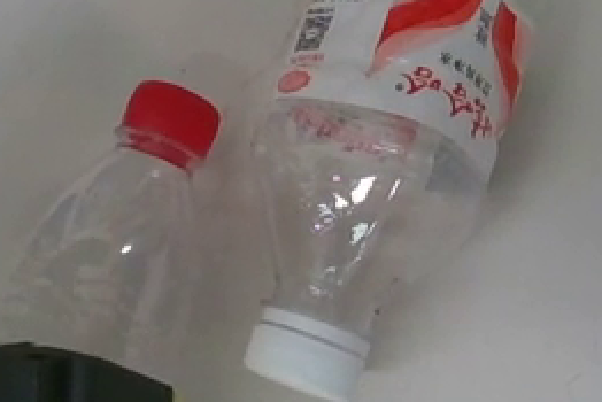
Prompt: In the wrist camera's frame, what's the left/right, up/down and forward/back translation from the bottle near (384,122) to the red-and-white label near (410,35)? Answer in cm.
Response: 0.8 cm to the right; 2.3 cm up; 0.5 cm forward.

Prompt: left or right: which way does the white cap near (311,357) go to reach the red-and-white label?
Response: Right.

Prompt: Does the white cap near (311,357) measure narrower than 3 cm?
Response: Yes.

Prompt: Say whether the bottle appears up or down from the white cap near (311,357) in the image.
Response: Up.

